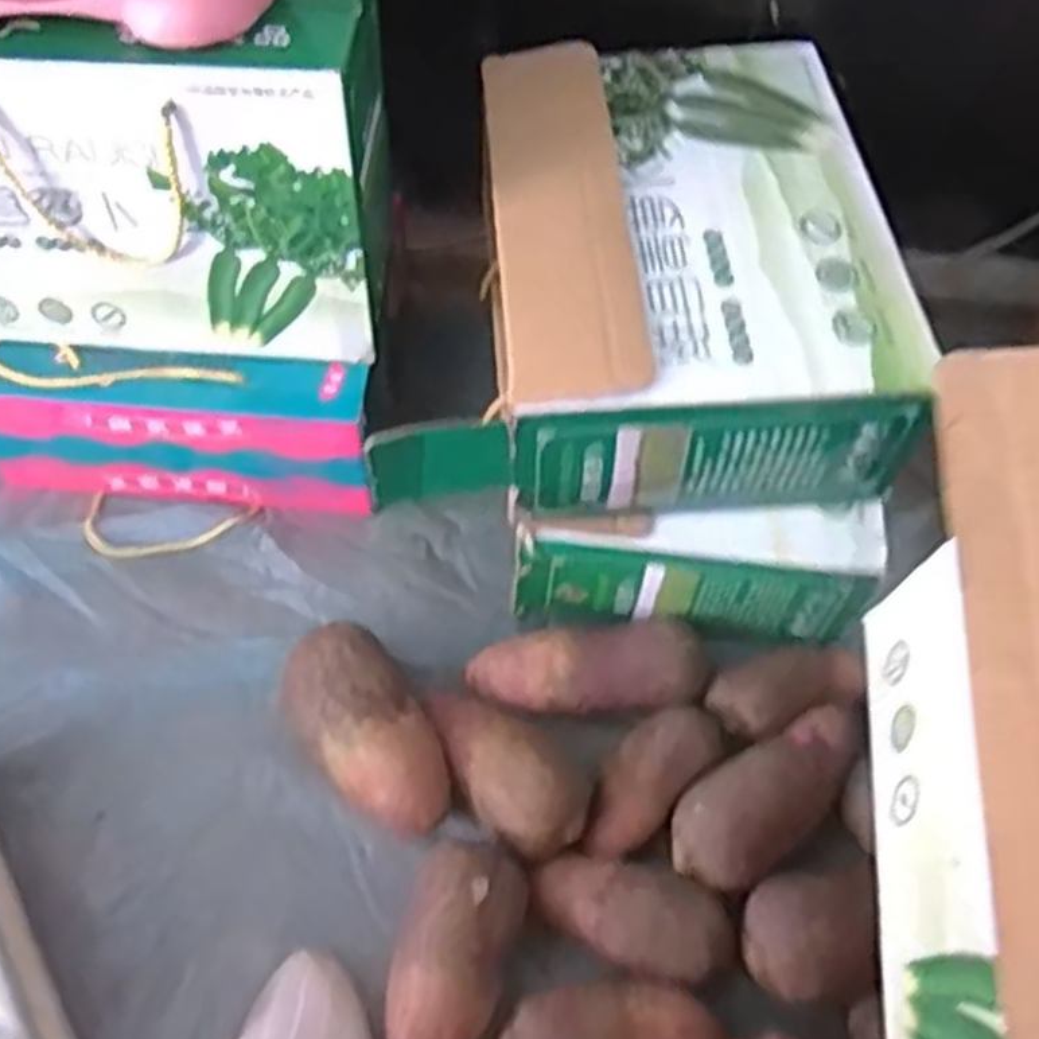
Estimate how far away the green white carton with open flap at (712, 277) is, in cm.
76.6
